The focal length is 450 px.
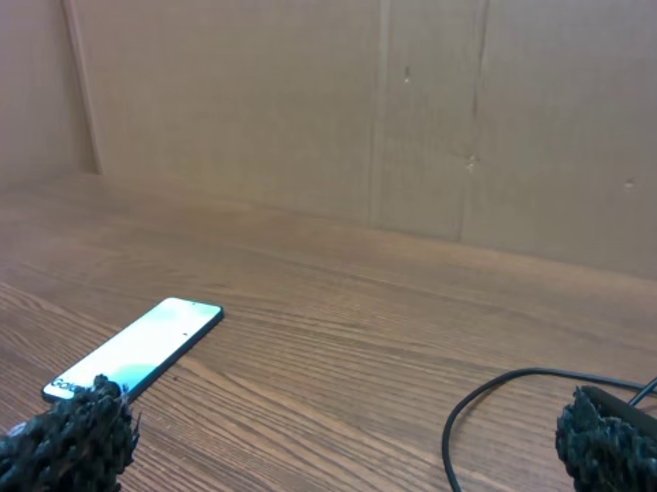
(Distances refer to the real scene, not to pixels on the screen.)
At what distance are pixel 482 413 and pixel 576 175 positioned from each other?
34.3cm

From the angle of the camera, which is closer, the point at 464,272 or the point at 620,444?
the point at 620,444

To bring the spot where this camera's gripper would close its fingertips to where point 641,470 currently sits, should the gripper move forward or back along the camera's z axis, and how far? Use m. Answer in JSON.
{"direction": "back", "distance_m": 0.024}

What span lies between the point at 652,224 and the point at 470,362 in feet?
1.011

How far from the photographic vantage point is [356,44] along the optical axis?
615mm

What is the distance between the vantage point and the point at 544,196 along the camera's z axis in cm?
55.5

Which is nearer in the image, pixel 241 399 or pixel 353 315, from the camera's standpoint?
pixel 241 399

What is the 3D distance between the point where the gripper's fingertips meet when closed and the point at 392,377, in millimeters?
302

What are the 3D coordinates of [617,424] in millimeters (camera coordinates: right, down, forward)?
(52, 32, 76)

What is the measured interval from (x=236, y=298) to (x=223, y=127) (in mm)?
389

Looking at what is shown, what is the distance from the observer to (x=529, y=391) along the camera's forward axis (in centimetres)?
35.9

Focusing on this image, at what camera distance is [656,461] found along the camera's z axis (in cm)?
6.7

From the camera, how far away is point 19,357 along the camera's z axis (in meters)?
0.429

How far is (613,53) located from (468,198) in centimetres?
23.6

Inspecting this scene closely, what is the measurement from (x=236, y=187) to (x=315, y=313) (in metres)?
0.412

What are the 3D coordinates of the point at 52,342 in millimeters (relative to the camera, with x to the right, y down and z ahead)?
(-269, 94, 450)

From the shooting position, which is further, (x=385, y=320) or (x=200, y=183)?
(x=200, y=183)

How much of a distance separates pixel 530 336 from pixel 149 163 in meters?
0.787

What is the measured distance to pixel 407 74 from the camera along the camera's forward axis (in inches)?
23.34

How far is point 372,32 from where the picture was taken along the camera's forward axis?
59.8 centimetres

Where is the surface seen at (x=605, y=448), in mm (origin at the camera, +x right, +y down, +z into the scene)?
(52, 38, 80)

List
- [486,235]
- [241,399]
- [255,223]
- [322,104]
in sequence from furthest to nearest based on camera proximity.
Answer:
[255,223] > [322,104] > [486,235] > [241,399]

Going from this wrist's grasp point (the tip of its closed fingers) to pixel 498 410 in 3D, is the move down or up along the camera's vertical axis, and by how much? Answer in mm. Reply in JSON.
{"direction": "down", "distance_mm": 96}

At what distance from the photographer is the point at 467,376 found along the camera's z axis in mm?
380

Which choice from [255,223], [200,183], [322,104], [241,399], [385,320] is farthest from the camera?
[200,183]

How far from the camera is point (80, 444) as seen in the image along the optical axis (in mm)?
80

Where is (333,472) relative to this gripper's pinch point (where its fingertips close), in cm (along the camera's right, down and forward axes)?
(-0.2, 11.9, 20.5)
